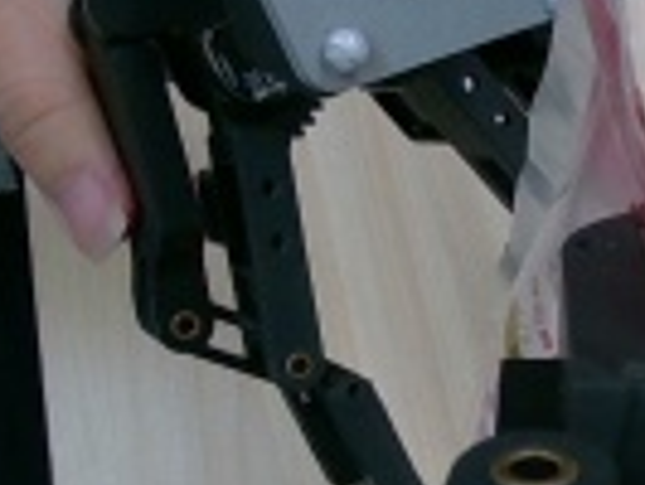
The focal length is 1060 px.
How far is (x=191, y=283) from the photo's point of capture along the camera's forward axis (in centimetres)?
21.2

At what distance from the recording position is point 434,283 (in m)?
0.389

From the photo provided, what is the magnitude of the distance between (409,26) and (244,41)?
0.143ft

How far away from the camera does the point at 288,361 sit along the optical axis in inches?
8.46

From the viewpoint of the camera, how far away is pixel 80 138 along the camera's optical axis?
20.8 centimetres

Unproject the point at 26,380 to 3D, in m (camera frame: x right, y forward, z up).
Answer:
(-0.118, 0.475, -0.057)

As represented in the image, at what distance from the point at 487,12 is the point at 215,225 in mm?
80

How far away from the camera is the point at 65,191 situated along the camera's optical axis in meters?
0.210

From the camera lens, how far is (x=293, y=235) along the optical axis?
209 mm

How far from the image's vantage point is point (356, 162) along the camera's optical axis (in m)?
0.415

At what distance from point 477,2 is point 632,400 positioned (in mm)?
92

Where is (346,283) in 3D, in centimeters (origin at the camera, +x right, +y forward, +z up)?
(1.1, 39.4, -1.5)

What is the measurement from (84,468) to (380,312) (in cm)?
11.1

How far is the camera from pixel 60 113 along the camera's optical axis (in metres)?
0.208

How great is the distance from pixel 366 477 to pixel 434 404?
151mm

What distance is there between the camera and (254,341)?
215 mm

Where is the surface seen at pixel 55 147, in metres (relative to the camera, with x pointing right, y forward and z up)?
(-0.047, 0.208, 0.017)
